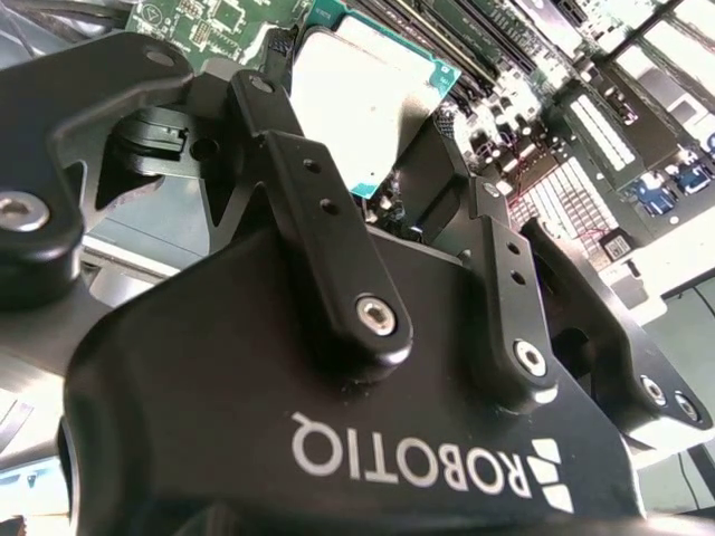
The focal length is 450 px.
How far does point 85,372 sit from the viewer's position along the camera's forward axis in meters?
0.06

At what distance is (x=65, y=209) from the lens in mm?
68

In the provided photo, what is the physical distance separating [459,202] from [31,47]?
0.30m

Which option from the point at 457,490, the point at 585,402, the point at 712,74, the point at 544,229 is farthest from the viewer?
the point at 712,74

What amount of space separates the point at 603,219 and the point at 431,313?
255 mm

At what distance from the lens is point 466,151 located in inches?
14.46

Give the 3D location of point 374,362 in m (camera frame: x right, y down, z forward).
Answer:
(0.003, 0.014, 0.067)

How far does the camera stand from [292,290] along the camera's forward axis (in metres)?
0.08

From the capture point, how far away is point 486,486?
0.220 feet

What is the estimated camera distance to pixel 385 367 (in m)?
0.07

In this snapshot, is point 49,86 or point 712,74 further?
point 712,74

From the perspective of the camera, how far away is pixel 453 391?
7.7cm

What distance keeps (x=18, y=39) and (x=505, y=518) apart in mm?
365

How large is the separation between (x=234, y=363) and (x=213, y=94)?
0.09m

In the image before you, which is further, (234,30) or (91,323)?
(234,30)

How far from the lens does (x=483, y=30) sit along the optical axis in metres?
0.29

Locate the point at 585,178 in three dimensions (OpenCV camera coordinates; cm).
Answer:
(16.7, -6.4, 31.8)

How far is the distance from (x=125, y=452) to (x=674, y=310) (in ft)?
5.90

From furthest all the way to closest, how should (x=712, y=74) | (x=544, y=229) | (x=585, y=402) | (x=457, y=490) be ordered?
1. (x=712, y=74)
2. (x=544, y=229)
3. (x=585, y=402)
4. (x=457, y=490)

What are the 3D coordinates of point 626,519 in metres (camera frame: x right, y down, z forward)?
(0.046, 0.043, 0.074)

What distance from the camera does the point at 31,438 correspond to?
0.32 meters

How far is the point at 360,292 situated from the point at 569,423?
49mm
